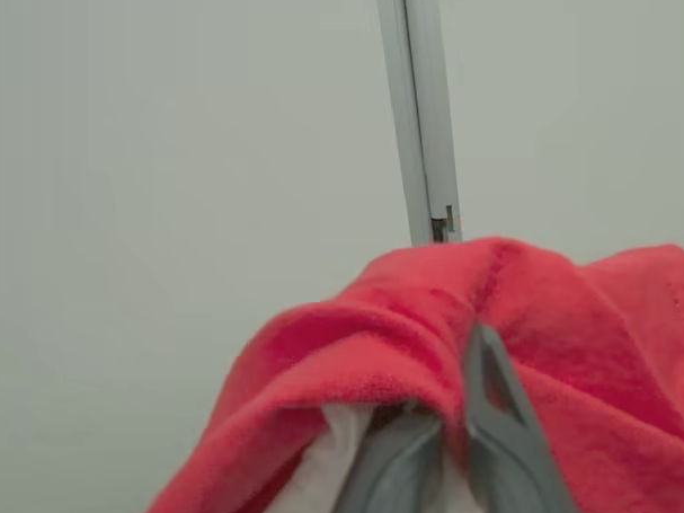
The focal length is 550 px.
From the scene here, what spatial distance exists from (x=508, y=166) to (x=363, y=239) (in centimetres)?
21.2

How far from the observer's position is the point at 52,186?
64.0cm

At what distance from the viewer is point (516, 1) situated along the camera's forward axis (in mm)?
660

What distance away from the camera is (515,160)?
27.80 inches

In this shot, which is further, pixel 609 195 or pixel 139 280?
pixel 609 195

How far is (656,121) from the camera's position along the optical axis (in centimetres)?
72.4

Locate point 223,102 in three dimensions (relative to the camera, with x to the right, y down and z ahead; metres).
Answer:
(-0.122, -0.165, 0.649)

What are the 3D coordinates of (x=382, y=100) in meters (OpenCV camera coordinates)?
(0.050, -0.184, 0.677)

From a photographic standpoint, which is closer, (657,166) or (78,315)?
(78,315)

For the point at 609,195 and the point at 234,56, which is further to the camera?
the point at 609,195

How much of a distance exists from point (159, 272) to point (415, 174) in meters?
0.317

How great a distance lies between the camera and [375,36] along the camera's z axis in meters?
0.659

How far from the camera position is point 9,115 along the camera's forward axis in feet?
2.029

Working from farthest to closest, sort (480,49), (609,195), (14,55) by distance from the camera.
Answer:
(609,195) → (480,49) → (14,55)

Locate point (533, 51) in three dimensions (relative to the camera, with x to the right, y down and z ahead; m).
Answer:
(0.238, -0.258, 0.677)

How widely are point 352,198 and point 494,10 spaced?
28.2 centimetres

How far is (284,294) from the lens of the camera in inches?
27.80

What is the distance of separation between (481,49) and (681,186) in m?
0.376

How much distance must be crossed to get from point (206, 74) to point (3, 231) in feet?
0.854

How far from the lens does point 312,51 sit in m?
0.652

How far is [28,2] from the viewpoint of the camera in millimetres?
599

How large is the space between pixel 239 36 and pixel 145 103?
0.119 meters

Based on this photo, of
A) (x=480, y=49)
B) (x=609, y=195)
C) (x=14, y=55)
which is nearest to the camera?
(x=14, y=55)
